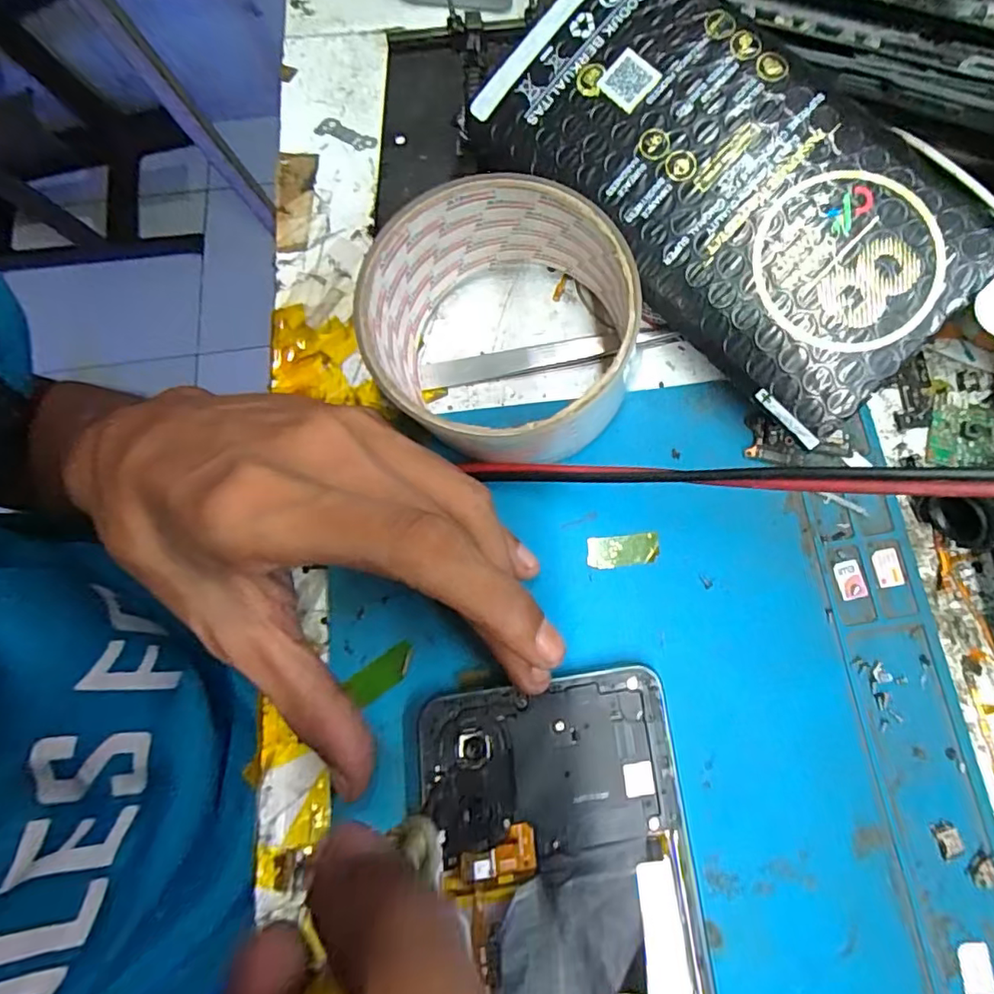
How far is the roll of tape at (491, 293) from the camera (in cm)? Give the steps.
Edge pixels: (496, 173), (496, 463)
Physical size ≈ 9.5 cm
Size in pixels = 463 − 173 = 290 px
Focal length ≈ 570 px
Depth = focal length × physical size ÷ size in pixels = 570 × 9.5 ÷ 290 = 18.7 cm
